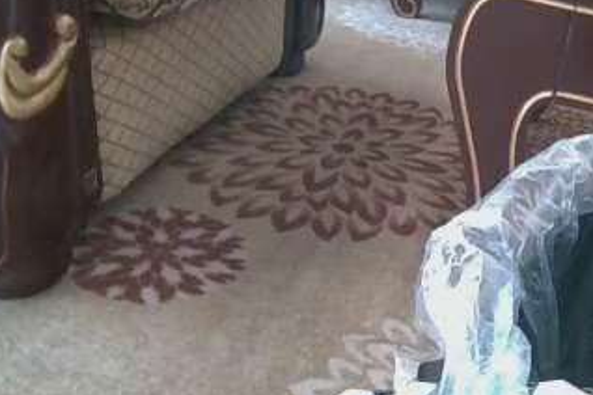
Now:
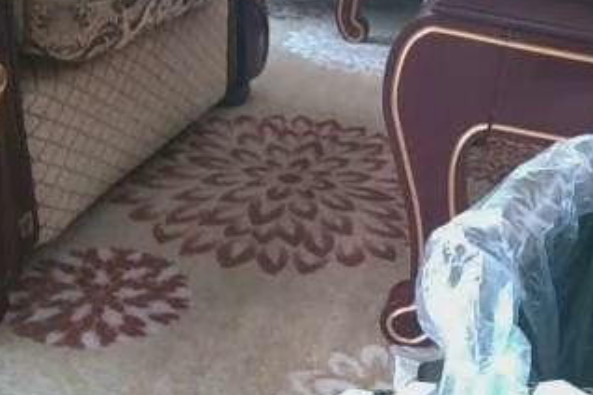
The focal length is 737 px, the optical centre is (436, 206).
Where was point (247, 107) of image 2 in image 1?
[301, 77]
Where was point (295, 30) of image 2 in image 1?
[349, 4]
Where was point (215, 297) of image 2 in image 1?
[270, 259]
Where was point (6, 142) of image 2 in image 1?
[75, 97]
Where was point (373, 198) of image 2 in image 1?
[426, 170]
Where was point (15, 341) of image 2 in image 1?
[78, 293]
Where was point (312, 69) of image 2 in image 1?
[365, 43]
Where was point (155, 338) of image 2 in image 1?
[212, 296]
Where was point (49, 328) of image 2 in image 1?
[110, 283]
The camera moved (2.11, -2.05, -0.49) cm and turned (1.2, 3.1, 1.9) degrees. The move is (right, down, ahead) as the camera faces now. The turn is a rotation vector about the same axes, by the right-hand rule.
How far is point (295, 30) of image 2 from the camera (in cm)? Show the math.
Match in image 1: (349, 4)
Lens distortion: small
With the camera's turn undone = (349, 4) rotated by (-1.2, -3.1, -1.9) degrees = (302, 23)
Shift in x = 302 − 295 = 7 px, too small to triangulate
Depth by eye ≈ 201.8 cm
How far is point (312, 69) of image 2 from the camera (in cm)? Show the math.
Match in image 1: (365, 43)
Lens distortion: small
With the camera's turn undone = (365, 43) rotated by (-1.2, -3.1, -1.9) degrees = (320, 61)
Shift in x = 320 − 312 = 8 px, too small to triangulate
Depth by eye ≈ 176.1 cm
